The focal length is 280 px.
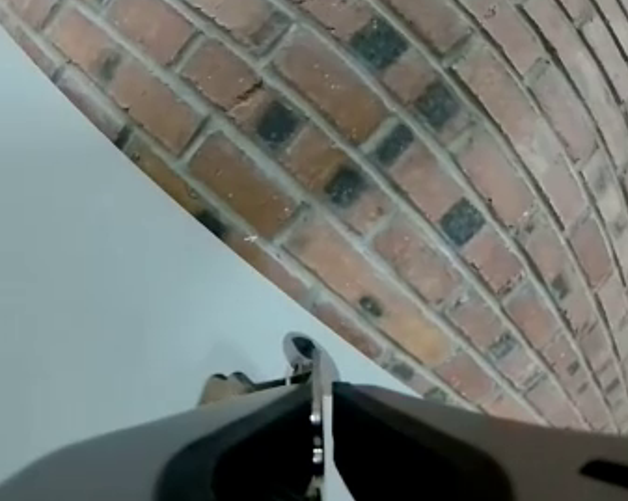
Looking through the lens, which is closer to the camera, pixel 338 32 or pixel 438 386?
pixel 338 32

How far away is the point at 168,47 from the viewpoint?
212 millimetres

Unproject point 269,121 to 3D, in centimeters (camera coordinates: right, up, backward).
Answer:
(-4.0, 11.4, -23.5)

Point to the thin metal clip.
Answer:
(315, 399)

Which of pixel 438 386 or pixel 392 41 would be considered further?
pixel 438 386

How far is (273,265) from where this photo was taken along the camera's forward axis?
27.6 centimetres

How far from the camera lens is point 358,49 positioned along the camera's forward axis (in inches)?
8.47

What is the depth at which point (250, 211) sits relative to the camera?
0.854 feet

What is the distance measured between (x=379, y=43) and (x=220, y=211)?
0.693 ft

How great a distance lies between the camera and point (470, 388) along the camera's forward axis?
1.091ft

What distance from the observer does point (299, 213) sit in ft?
0.856

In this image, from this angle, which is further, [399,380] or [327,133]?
[399,380]

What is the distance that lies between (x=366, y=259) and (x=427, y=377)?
0.603ft

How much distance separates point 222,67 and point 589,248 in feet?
1.526

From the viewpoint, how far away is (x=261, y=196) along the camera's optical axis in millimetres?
256

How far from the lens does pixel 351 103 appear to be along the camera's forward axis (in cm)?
23.0

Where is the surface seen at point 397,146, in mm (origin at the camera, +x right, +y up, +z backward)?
(76, 96, -241)

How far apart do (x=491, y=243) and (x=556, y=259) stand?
106 mm
